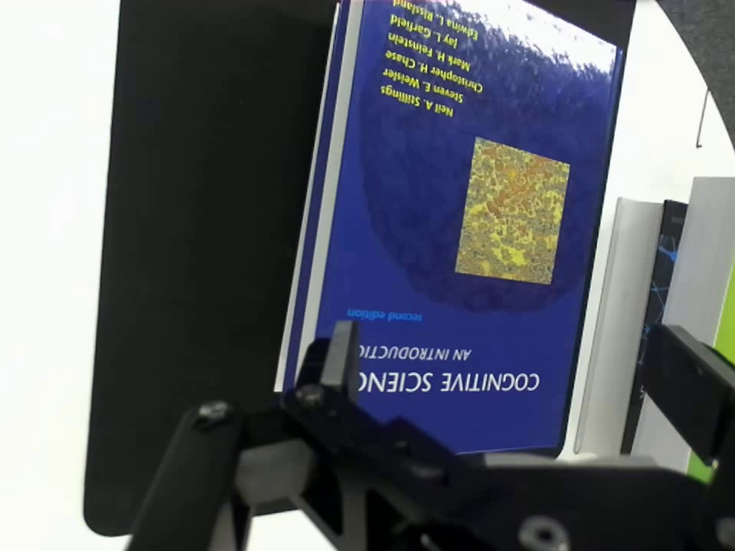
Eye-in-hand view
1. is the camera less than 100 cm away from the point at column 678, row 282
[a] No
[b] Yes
[b]
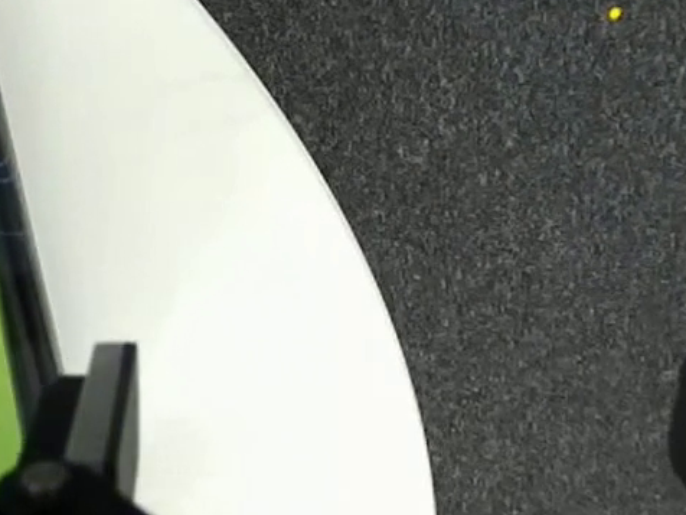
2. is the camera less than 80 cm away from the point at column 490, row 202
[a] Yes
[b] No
[b]
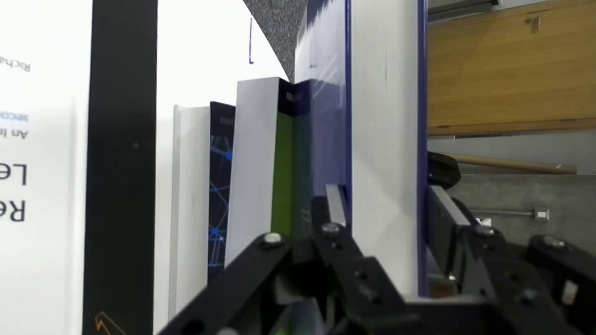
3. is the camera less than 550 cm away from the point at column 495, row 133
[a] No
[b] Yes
[b]
